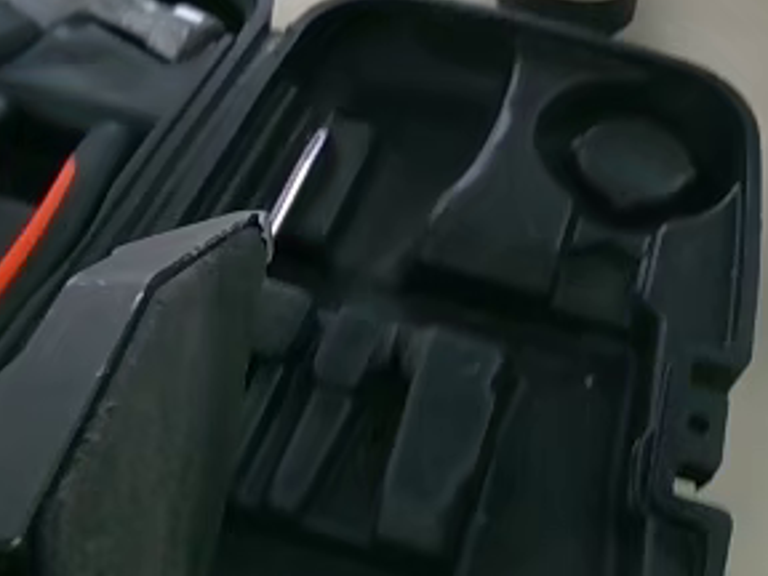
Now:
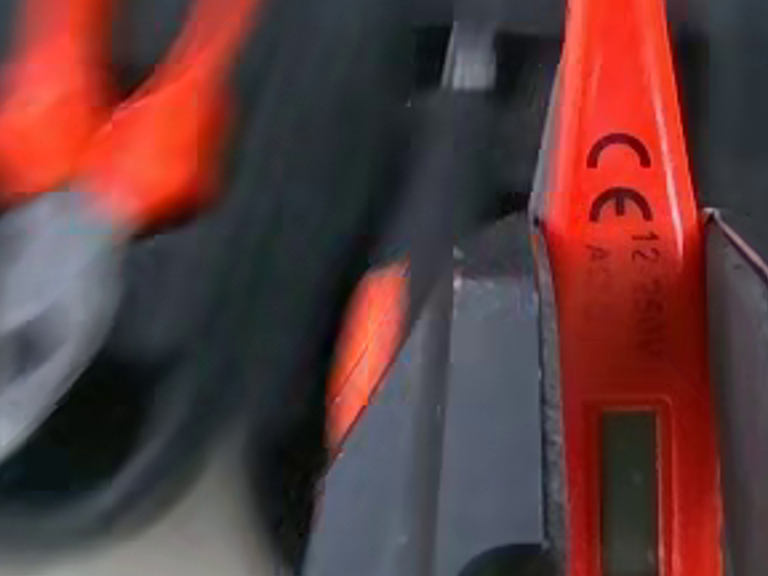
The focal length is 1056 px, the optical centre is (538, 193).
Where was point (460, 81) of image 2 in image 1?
hidden
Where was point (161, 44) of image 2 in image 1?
out of view
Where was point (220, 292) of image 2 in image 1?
out of view
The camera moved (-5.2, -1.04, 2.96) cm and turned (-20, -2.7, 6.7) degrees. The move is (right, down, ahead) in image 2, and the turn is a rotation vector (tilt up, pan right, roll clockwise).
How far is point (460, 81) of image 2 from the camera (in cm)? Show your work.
Same point in image 1: hidden, so can't triangulate
Estimated depth ~ 21.2 cm
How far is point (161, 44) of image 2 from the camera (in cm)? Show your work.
Same point in image 1: out of view, so can't triangulate
Estimated depth ~ 21.6 cm
